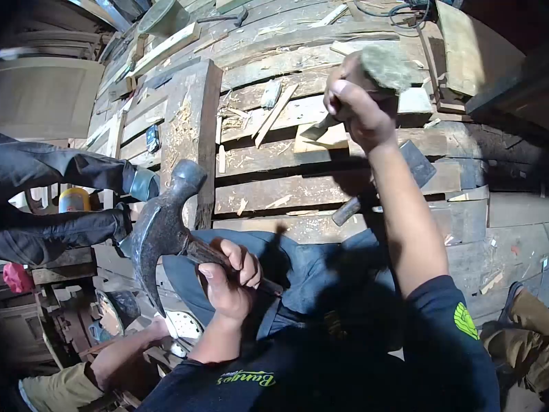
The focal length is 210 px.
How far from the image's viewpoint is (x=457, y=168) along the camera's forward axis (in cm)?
36.1

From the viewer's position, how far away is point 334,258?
17.24 inches

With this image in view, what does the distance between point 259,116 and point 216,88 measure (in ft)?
0.559

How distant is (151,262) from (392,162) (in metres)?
0.259

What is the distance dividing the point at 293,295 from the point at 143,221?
1.419ft

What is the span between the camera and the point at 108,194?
758mm

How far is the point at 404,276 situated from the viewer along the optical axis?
25.5 cm

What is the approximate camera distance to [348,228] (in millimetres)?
468

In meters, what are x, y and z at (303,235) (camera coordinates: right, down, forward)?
(0.070, 0.072, 0.503)

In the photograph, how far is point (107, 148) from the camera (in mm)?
762

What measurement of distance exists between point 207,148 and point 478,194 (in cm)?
79.8

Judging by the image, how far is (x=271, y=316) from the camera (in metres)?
0.417

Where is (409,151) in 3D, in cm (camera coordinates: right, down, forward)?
(29.1, -12.1, 37.8)

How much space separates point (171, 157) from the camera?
52.0cm

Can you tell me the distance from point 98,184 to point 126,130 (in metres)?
0.381

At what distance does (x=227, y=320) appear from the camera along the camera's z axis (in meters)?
0.247

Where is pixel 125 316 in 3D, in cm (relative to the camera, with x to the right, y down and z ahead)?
(-68.9, 49.5, 68.9)

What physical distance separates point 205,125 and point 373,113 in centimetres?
46.9
